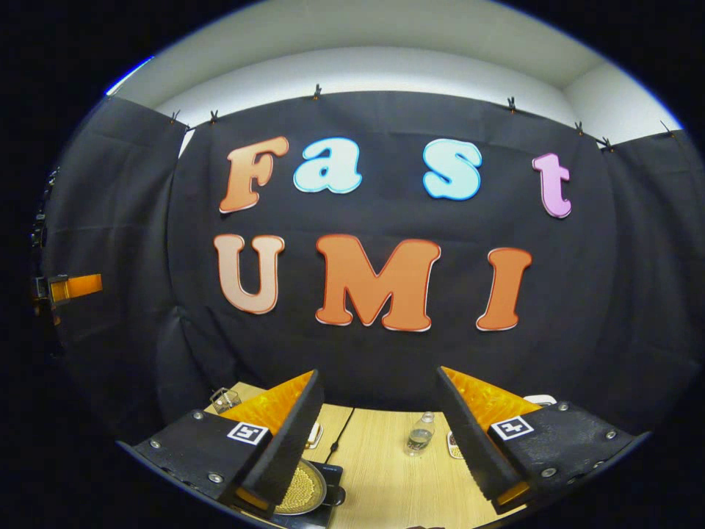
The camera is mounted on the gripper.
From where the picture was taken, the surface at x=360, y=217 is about 70 centimetres away.
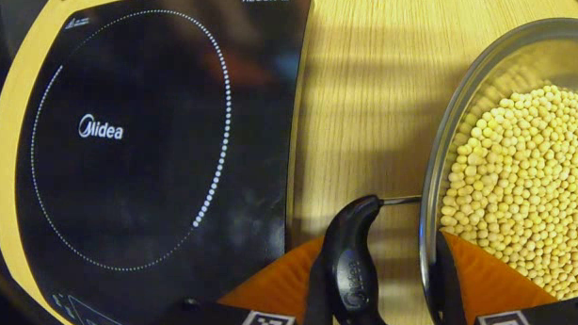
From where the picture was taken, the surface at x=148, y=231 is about 16 centimetres away.
